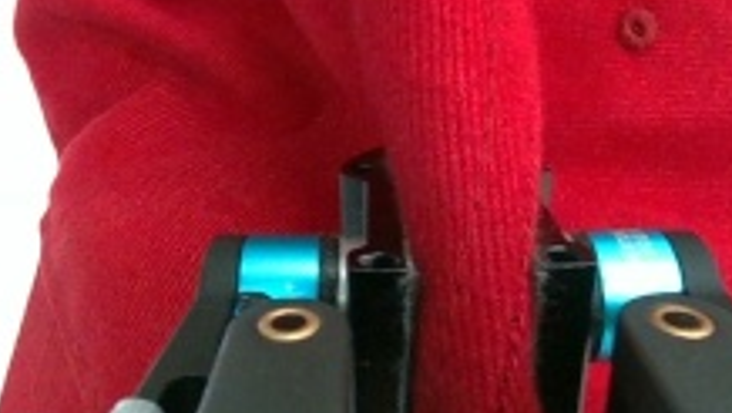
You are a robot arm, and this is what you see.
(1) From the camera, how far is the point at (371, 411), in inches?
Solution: 3.3
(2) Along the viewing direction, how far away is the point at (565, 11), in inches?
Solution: 5.6
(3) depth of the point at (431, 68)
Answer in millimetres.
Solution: 83
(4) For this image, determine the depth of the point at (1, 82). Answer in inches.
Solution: 6.6
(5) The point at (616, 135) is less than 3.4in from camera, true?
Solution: no
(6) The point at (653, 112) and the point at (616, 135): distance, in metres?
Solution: 0.008
